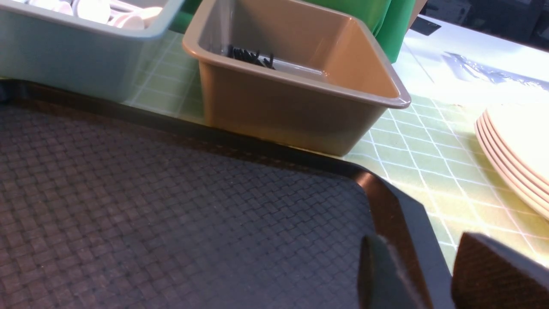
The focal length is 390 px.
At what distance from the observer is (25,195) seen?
287mm

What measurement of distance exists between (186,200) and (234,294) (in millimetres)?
96

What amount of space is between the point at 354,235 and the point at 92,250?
205 millimetres

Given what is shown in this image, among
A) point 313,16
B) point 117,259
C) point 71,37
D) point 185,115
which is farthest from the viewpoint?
point 313,16

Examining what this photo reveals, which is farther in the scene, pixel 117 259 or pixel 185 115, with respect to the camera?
pixel 185 115

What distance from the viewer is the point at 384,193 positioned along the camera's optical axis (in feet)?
1.203

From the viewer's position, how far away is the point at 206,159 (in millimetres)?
375

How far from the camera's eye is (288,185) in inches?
14.66

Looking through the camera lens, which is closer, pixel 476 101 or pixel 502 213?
pixel 502 213

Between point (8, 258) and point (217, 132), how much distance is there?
0.672 ft

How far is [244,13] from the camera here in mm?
600

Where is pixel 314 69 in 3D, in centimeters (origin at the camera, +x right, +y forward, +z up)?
(5.2, 64.3, 15.2)

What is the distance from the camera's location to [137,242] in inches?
10.98

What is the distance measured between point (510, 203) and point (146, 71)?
464mm

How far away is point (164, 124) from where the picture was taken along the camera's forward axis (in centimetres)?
39.5

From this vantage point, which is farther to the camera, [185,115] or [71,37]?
[185,115]

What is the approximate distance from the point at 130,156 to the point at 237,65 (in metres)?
0.126

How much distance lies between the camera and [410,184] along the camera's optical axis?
0.432 meters

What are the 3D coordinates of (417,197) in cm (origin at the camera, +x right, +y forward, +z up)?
(14.4, 41.4, -3.8)

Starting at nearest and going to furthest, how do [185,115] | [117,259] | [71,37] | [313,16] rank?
[117,259]
[71,37]
[185,115]
[313,16]

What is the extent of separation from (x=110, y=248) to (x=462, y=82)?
0.718 m

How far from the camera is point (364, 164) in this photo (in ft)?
1.460

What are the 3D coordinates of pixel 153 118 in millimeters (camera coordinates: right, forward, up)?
(-130, 394, 43)
